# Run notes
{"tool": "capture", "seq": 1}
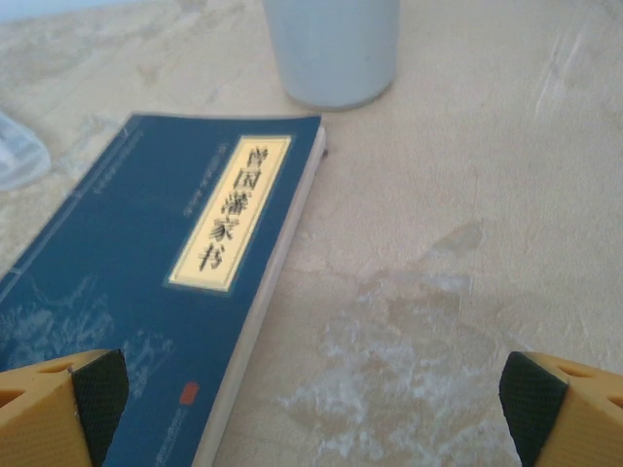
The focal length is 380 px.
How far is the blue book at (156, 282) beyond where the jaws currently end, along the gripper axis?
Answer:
~2.7 inches.
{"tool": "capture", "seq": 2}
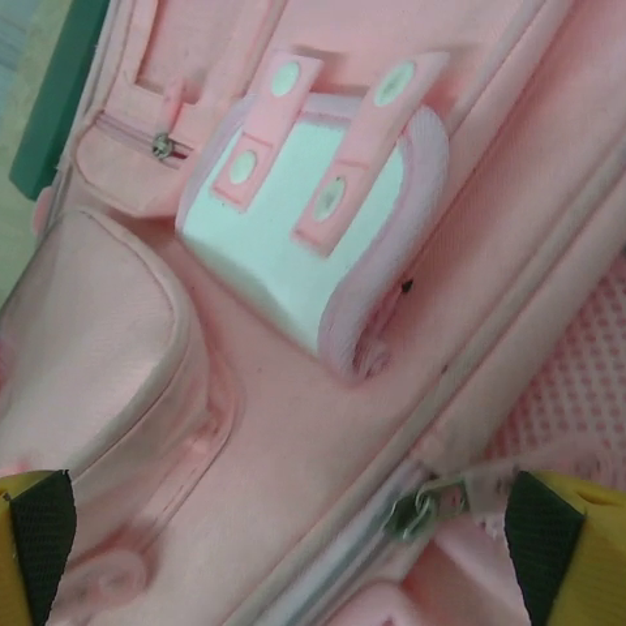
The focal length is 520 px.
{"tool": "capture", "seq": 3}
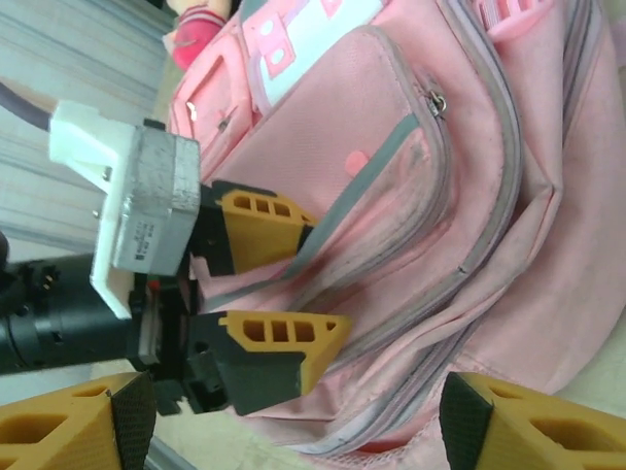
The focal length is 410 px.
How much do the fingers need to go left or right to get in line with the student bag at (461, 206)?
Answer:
Right 3.0 inches.
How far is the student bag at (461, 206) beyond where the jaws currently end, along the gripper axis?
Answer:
~4.2 inches.
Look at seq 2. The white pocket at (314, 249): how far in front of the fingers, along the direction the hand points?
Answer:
~2.3 inches.
